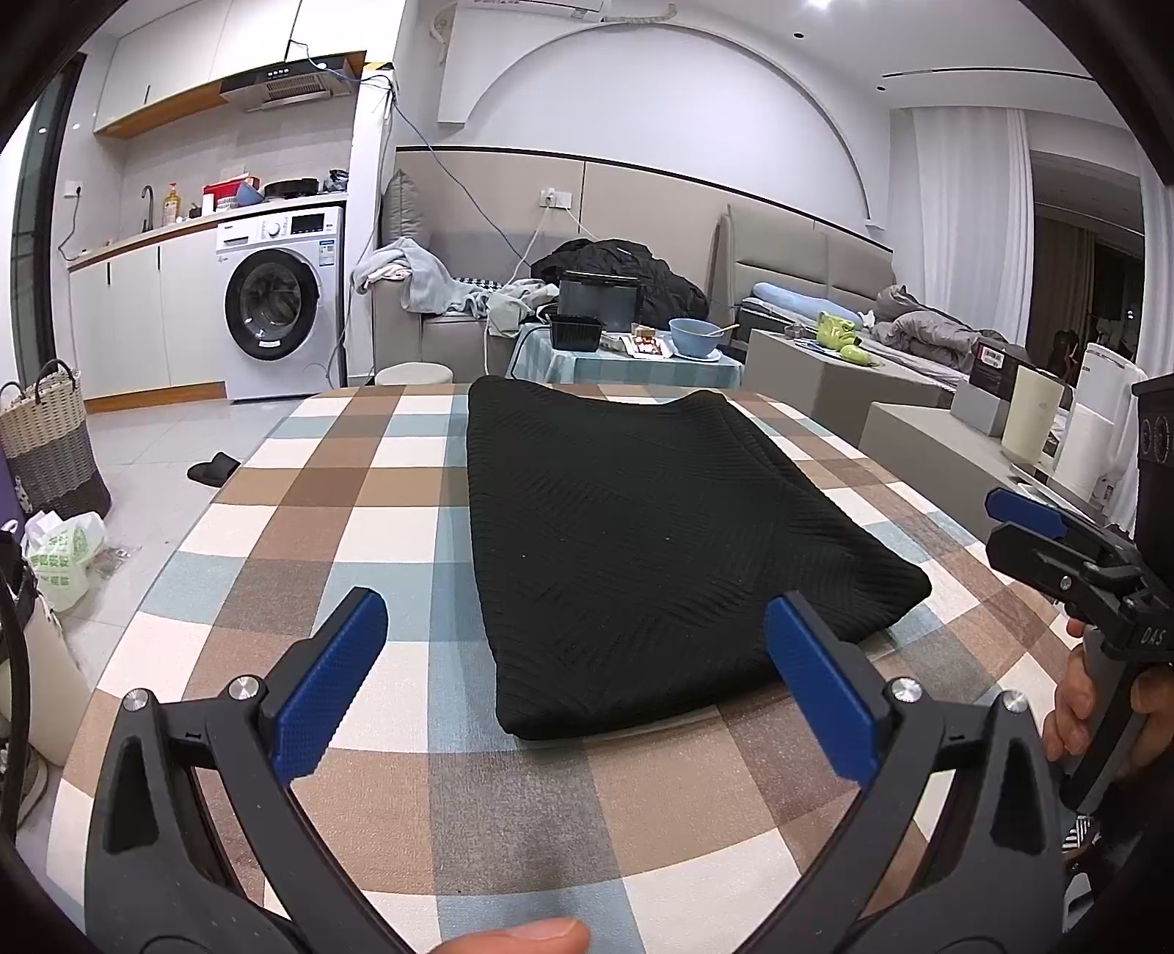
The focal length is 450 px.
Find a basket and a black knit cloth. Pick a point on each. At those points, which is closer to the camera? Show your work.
Basket: at (572, 332), depth: about 123.6 cm
Black knit cloth: at (637, 538), depth: about 28.7 cm
Compare the depths: 28.7 < 123.6
Answer: black knit cloth
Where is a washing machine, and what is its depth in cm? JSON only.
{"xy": [279, 263], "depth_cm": 145.6}
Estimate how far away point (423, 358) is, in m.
1.662
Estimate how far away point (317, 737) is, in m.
0.066
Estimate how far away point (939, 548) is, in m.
0.306
